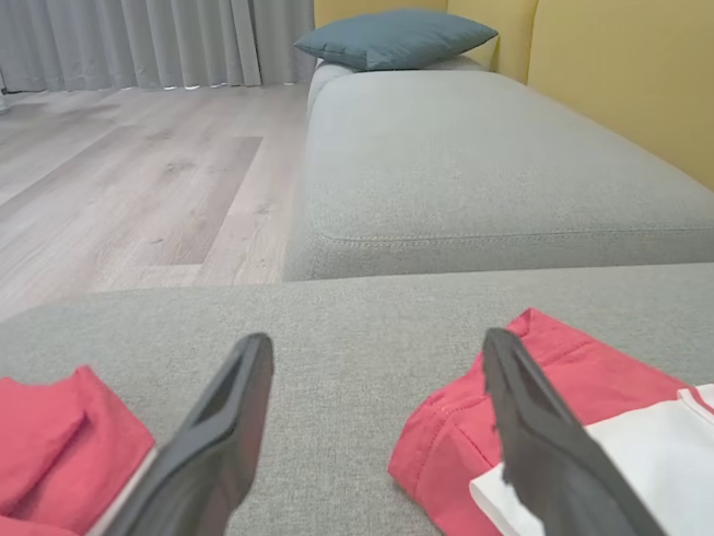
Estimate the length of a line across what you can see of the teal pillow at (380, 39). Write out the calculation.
Real size ≈ 65.0 cm
Endpoints: (296, 42), (495, 36)
Apparent size = √((495 - 296)² + (42 - 36)²) = 199 px
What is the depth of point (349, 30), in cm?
165.3
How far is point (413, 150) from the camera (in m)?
0.760
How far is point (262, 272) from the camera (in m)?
1.230
